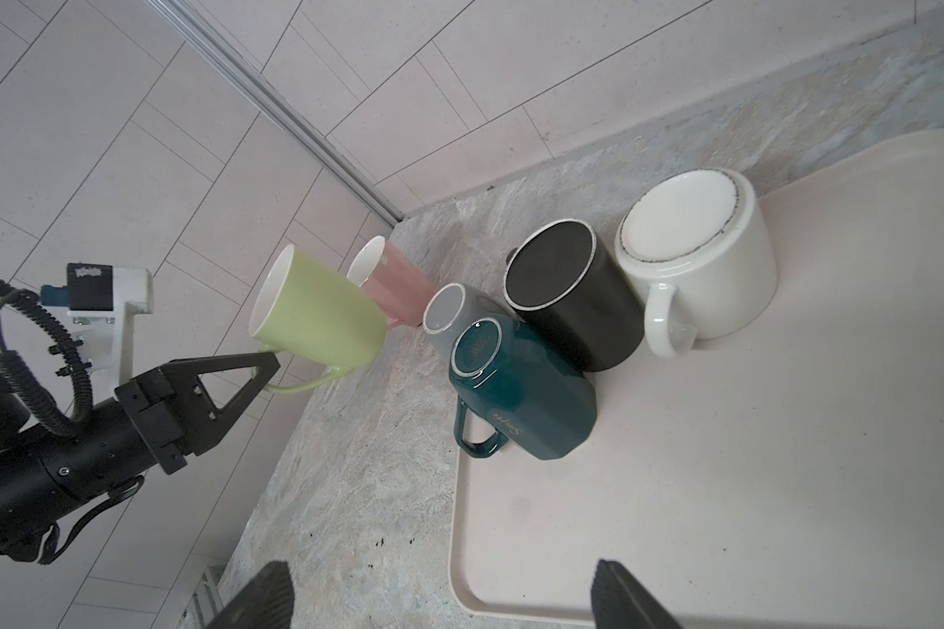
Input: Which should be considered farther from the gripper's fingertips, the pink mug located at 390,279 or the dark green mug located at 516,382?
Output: pink mug
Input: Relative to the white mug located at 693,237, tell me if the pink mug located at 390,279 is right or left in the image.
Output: left
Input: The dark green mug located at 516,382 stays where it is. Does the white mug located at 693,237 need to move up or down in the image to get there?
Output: down
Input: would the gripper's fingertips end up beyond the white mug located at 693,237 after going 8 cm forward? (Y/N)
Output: N
